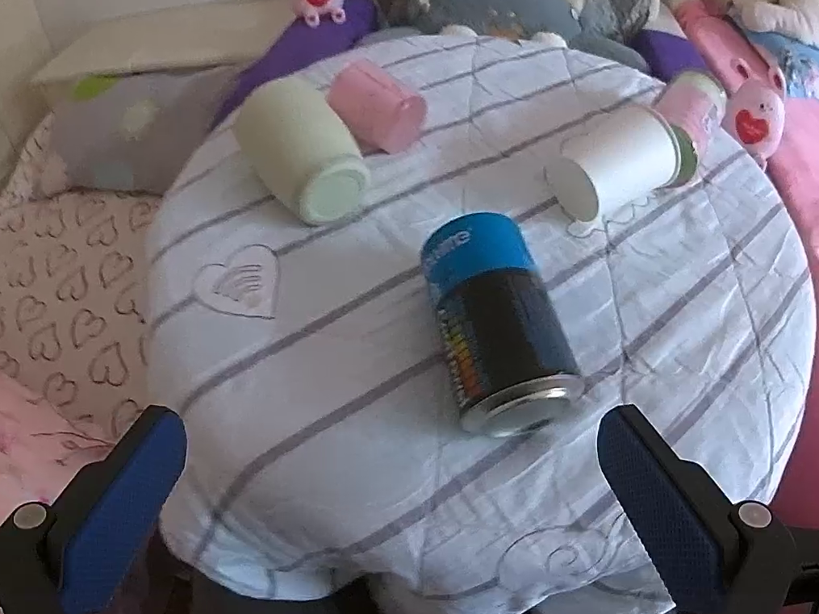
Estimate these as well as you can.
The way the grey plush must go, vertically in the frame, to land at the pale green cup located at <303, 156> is down.
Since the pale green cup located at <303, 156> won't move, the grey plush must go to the left in the image to meet it.
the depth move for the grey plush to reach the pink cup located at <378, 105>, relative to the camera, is closer
